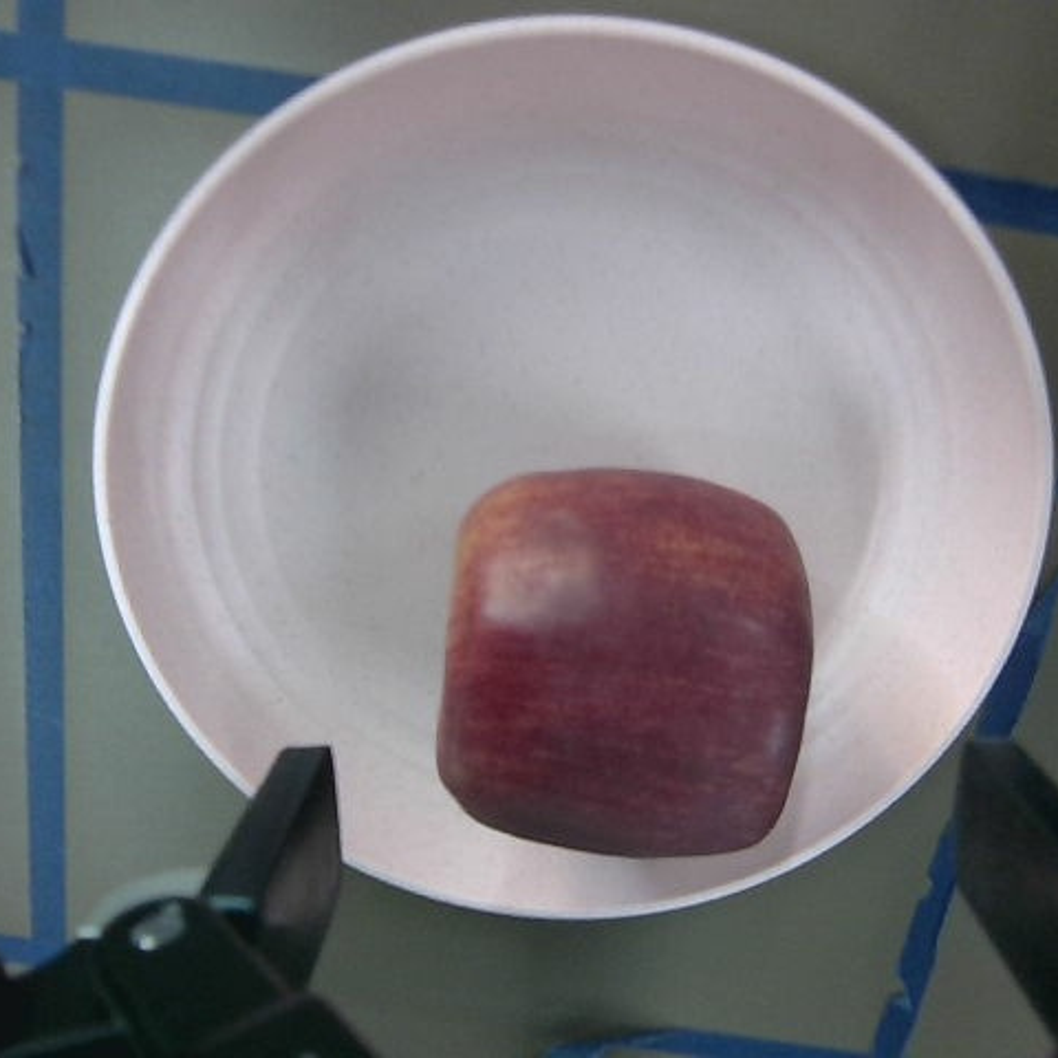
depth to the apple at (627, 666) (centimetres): 16.9
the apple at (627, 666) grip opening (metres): 0.062
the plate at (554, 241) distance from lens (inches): 8.6
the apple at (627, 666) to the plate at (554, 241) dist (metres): 0.097
